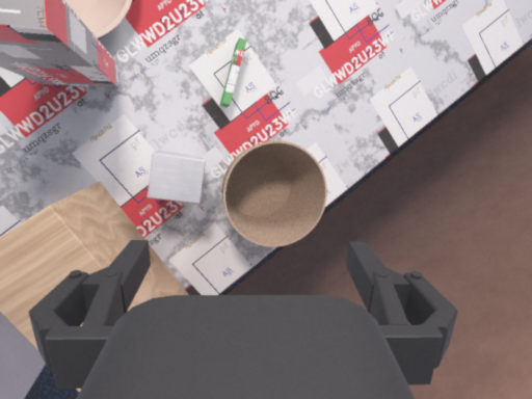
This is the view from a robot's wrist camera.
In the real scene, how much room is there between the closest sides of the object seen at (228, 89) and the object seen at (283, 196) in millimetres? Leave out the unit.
53
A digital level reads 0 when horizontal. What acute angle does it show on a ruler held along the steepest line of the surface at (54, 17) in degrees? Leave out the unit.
90
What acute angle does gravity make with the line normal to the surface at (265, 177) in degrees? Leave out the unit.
0
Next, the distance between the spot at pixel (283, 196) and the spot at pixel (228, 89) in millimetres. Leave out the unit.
151
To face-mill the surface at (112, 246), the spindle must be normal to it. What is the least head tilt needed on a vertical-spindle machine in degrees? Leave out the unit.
90
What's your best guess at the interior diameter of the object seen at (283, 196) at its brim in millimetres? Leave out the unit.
107
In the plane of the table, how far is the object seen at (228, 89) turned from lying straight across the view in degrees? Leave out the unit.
74
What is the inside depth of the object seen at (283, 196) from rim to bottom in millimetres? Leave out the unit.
91
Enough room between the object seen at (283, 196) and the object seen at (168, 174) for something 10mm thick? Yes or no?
yes
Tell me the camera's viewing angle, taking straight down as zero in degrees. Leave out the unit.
16
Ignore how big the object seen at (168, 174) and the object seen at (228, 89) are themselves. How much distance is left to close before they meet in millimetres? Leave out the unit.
65
